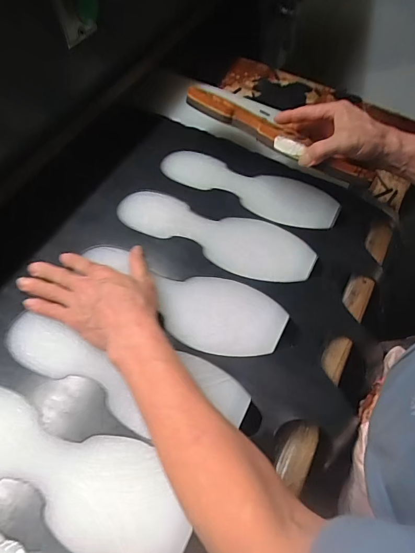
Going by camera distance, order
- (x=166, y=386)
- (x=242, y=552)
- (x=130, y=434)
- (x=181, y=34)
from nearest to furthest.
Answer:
(x=242, y=552), (x=166, y=386), (x=130, y=434), (x=181, y=34)

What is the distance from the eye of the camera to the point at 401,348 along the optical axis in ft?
1.647

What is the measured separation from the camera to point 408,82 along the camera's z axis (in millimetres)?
1318

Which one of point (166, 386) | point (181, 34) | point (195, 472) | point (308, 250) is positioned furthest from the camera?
point (181, 34)

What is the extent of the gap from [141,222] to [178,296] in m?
0.126

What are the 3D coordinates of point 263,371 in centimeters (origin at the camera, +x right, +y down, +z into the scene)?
(6.3, 10.7, 40.5)

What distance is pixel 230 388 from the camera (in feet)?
1.293

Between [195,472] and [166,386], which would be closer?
[195,472]

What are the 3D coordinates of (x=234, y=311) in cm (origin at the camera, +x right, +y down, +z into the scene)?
(3.4, 4.4, 44.5)

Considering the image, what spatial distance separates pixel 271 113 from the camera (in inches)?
24.88

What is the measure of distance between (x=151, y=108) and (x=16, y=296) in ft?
1.302

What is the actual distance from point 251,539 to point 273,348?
0.213 m

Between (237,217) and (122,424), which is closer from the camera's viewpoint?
(122,424)

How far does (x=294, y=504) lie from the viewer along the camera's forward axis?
0.272 metres

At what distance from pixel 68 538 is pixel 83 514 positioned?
21 millimetres

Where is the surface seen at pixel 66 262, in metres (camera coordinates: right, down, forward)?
(-0.179, -0.018, 0.457)

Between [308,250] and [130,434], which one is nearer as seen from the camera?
[130,434]

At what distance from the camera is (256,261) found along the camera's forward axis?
472 mm

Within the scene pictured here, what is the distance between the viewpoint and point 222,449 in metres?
0.282

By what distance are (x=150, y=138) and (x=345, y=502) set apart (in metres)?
0.595

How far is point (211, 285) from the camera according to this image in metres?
0.457

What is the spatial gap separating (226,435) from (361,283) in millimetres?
311

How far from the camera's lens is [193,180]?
0.548 meters
